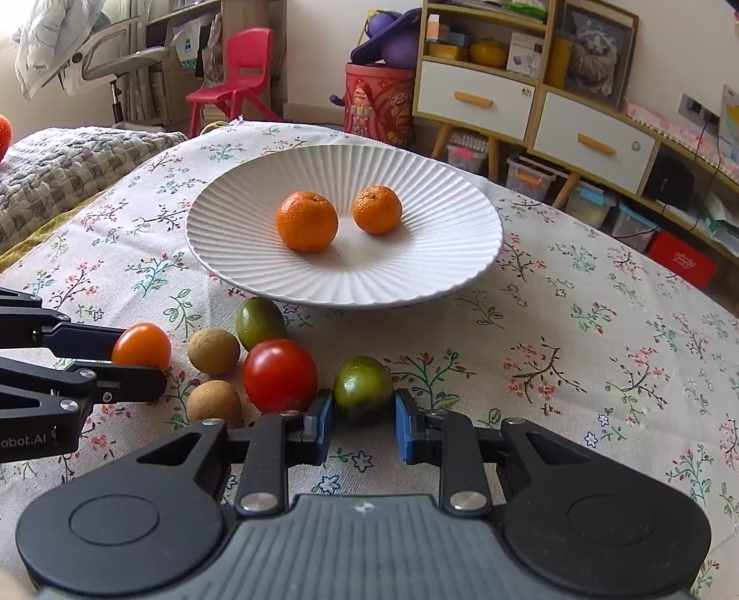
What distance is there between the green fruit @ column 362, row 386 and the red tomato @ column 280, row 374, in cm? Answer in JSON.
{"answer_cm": 3.6}
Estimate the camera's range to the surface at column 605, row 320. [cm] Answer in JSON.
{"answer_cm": 22.9}
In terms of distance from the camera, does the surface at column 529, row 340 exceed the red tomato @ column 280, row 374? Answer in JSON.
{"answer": true}
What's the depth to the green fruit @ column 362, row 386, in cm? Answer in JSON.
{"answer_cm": 13.6}
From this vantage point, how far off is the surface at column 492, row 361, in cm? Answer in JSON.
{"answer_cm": 19.0}
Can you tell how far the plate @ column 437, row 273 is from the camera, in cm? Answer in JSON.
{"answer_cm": 19.5}
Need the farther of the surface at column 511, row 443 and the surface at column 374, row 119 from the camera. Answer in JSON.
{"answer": "surface at column 374, row 119"}
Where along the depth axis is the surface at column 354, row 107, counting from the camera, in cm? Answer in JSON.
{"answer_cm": 113.2}
